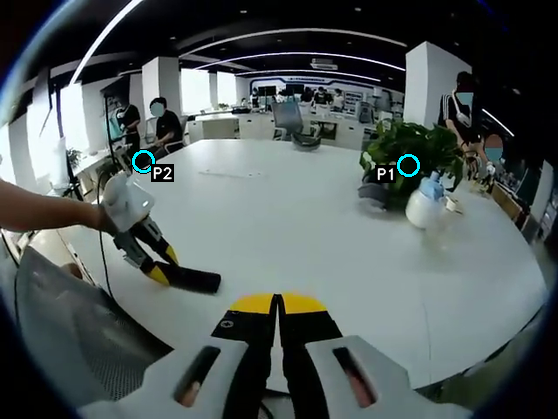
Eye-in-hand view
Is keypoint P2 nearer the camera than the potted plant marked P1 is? No.
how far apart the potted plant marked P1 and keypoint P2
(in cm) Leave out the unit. 286.0
